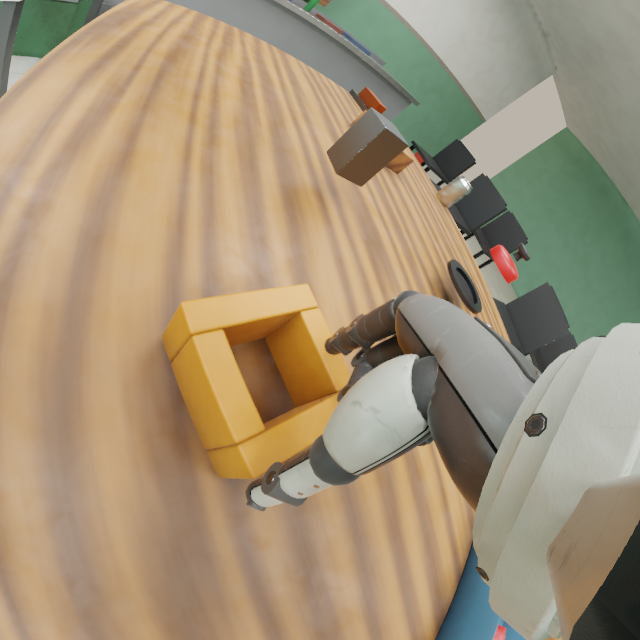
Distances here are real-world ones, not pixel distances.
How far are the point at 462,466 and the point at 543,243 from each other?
7682mm

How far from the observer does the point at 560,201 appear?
5155 millimetres

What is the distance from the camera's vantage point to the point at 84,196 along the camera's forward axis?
0.580ft

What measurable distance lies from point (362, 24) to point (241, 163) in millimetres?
4409

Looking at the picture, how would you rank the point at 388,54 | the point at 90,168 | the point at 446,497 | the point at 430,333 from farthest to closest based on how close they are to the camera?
1. the point at 388,54
2. the point at 446,497
3. the point at 90,168
4. the point at 430,333

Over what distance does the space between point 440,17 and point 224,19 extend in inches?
131.52

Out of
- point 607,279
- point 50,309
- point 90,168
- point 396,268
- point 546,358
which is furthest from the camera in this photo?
point 607,279

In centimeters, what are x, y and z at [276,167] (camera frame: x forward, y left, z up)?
(36.2, 5.6, 19.8)

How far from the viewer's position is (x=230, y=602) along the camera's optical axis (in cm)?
12.7

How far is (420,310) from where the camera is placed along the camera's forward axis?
0.10 metres

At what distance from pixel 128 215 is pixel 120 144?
95 mm

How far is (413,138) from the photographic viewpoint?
15.790 ft

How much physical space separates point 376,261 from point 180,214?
0.886 ft

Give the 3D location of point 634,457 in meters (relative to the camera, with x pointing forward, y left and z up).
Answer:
(0.019, -0.036, -0.016)

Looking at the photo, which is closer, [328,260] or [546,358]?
[328,260]

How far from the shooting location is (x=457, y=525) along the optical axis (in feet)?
0.96

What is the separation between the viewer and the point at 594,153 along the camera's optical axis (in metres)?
4.17

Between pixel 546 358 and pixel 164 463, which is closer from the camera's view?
pixel 164 463

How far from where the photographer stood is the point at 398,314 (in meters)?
0.10

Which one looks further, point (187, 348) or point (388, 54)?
point (388, 54)

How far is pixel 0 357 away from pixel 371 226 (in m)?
0.47

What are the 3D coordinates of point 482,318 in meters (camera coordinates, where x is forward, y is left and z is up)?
(0.661, -0.387, 0.004)

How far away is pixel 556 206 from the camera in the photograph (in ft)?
17.20
